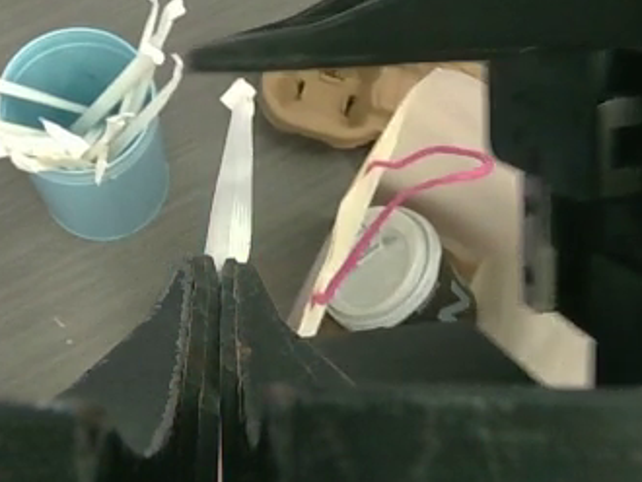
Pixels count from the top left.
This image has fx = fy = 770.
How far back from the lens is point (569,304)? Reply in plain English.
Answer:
19.8 cm or so.
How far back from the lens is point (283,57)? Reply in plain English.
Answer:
16.5 cm or so.
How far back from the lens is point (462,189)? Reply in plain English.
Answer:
48.5 cm or so.
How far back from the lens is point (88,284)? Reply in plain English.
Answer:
59.9 cm or so.
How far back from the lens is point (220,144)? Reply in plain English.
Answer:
64.7 cm or so.
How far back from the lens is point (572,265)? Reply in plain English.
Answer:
19.7 cm or so.
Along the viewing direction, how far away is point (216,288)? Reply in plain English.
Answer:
That's 12.2 cm.
